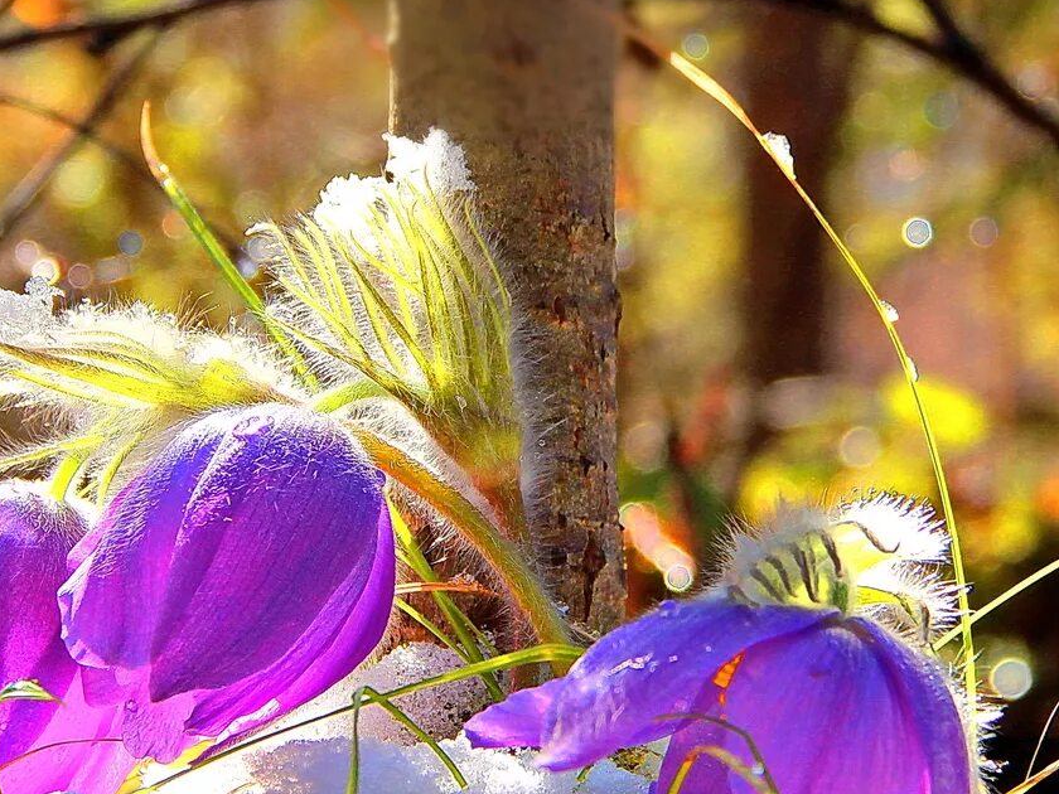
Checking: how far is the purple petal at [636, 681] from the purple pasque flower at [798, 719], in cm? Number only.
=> 1.8
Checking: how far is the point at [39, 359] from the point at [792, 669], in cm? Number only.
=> 10.1
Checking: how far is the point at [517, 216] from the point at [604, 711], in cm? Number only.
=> 10.9
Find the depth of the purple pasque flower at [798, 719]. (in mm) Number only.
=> 262
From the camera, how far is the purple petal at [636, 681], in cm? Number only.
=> 26.0
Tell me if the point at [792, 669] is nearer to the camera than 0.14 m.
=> No
